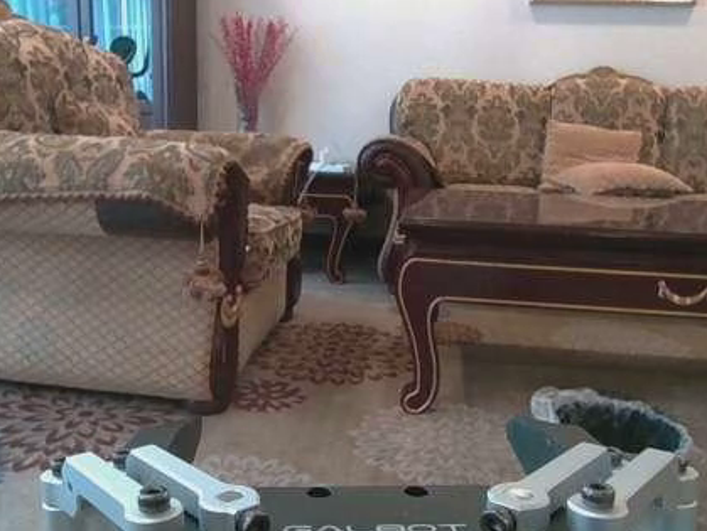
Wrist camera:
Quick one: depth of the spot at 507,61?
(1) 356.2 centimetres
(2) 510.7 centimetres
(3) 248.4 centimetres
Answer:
1
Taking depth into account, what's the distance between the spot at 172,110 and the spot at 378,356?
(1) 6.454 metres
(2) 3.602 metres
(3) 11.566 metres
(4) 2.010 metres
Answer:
4
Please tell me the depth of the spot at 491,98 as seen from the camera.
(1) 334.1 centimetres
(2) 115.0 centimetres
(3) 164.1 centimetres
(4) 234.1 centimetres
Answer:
1
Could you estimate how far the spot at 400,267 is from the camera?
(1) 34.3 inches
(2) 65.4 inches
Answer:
2
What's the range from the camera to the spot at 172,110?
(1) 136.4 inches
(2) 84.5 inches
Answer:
1
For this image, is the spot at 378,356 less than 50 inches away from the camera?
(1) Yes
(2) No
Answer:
2
